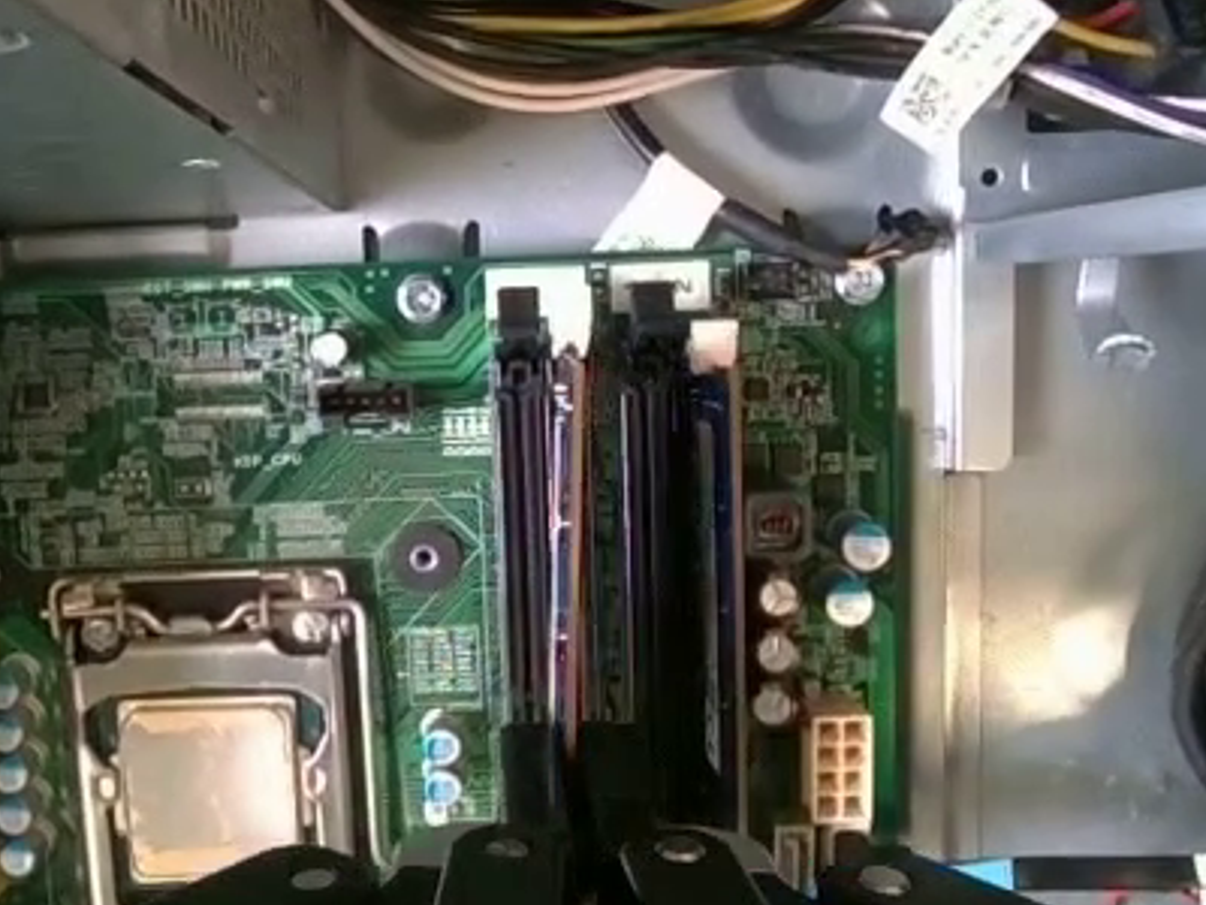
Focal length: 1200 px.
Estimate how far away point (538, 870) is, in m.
0.12
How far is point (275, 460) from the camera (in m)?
0.20
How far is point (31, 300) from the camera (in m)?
0.20
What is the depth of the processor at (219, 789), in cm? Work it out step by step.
Physical size ≈ 3.0 cm
Edge pixels: (119, 792), (297, 787)
Apparent size = √((297 - 119)² + (792 - 787)²) = 178 px
Distance = focal length × physical size / apparent size = 1200 × 3.0 / 178 = 20.2 cm
